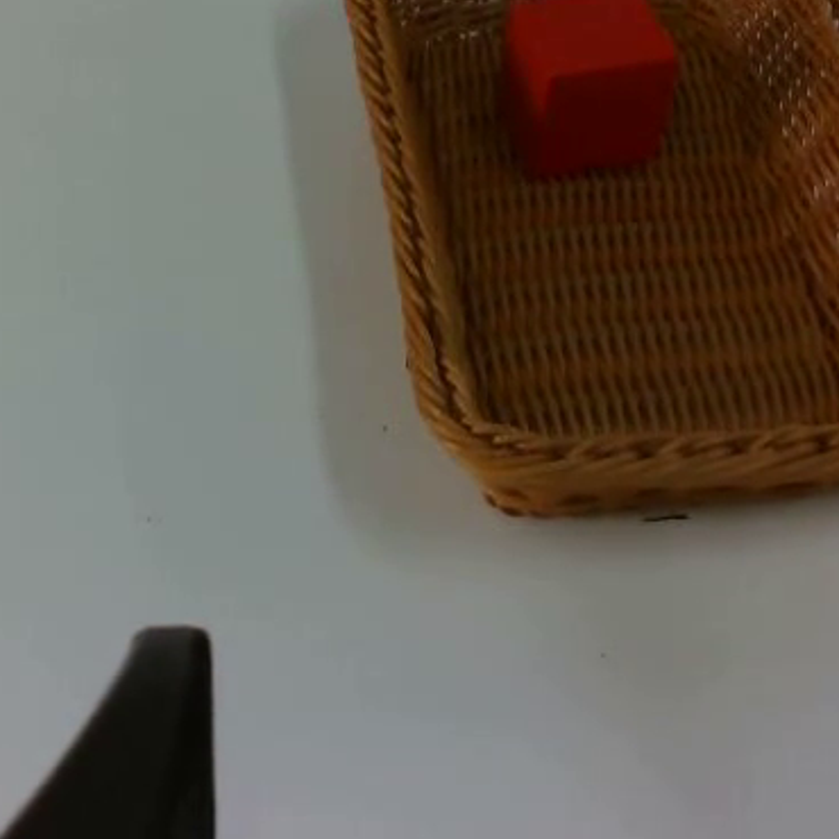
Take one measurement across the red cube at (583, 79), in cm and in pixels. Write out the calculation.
Real size ≈ 6.1 cm
Endpoints: (505, 85), (677, 74)
Size in pixels = √((677 − 505)² + (85 − 74)²) = 172 px
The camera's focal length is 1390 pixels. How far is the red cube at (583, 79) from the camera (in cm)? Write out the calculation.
Distance = focal length × real size / size in pixels = 1390 × 6.1 / 172 = 49.3 cm
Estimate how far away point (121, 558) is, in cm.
44.6
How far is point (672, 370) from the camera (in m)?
0.473
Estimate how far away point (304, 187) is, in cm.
55.5
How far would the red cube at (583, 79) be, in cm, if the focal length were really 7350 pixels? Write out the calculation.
Distance = focal length × real size / size in pixels = 7350 × 6.1 / 172 = 260.7 cm
